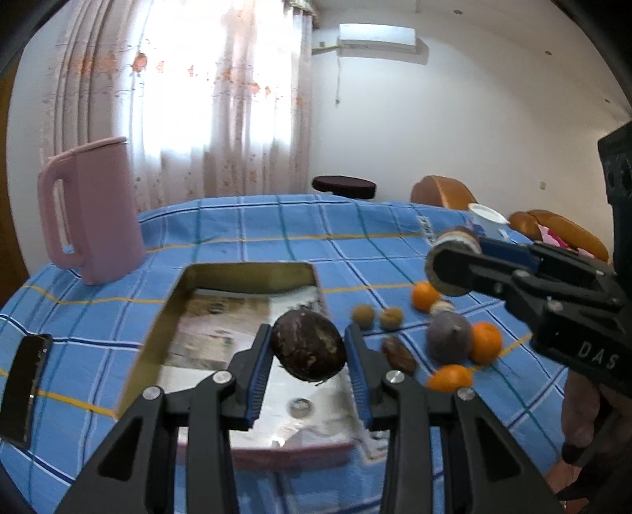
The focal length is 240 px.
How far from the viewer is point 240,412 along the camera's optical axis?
6.5cm

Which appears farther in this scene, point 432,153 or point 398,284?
point 432,153

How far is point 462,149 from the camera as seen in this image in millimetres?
1940

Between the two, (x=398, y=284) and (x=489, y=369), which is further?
(x=398, y=284)

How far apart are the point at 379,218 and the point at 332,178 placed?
74.40 inches

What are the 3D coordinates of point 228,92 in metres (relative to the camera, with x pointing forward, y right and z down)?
(1.050, -0.464, -1.019)

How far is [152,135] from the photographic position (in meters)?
0.792

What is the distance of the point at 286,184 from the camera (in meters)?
2.136

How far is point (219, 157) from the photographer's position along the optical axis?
4.084ft

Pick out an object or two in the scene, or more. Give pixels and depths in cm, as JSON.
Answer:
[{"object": "open rectangular metal tin", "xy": [253, 273], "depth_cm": 26.8}]

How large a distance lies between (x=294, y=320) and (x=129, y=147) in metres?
1.086

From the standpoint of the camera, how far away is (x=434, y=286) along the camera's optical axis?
0.121 metres

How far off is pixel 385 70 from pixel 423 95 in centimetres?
47.5

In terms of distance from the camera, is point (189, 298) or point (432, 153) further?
point (432, 153)

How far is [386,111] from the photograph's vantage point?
2034mm

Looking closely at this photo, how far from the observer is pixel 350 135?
7.457 feet

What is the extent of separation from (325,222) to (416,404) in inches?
16.09

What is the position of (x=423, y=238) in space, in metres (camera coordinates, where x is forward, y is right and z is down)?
(0.475, 0.245, -0.069)
